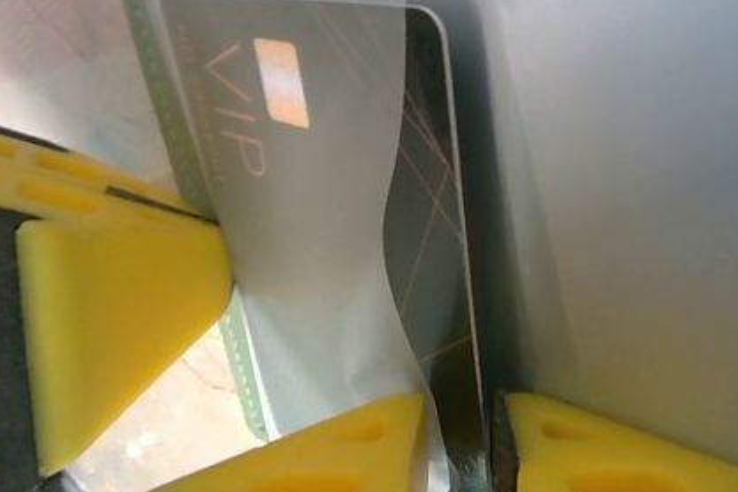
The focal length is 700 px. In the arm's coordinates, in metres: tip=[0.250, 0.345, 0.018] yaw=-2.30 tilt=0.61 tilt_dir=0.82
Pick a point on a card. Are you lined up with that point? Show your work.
Card: pixel (239, 154)
Spot straight below the gripper: (463, 428)
Offset right in the picture ≈ -0.042 m
Offset up in the picture ≈ 0.029 m
Picture right, in the arm's axes = (cos(yaw), sin(yaw)) = (cos(-2.30), sin(-2.30)) = (-0.666, -0.746)
Picture up, in the arm's axes = (-sin(yaw), cos(yaw)) = (0.746, -0.666)
Move = offset right × picture right + offset up × picture up = -0.042 × (-0.666, -0.746) + 0.029 × (0.746, -0.666) = (0.050, 0.012) m
New position = tip + move = (0.250, 0.345) + (0.050, 0.012) = (0.300, 0.357) m
Distance to move = √(0.050² + 0.012²) = 0.051 m
Lined up (within 0.02 m)? 0.051 ≥ 0.02, so no
